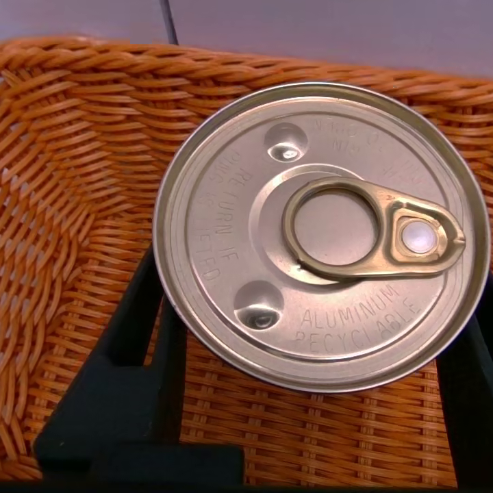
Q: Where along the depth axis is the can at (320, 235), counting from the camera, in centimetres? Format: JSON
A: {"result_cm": 9.0}
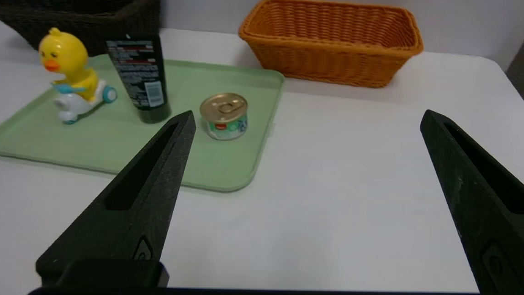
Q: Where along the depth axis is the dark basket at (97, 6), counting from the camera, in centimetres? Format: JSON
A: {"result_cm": 67.0}
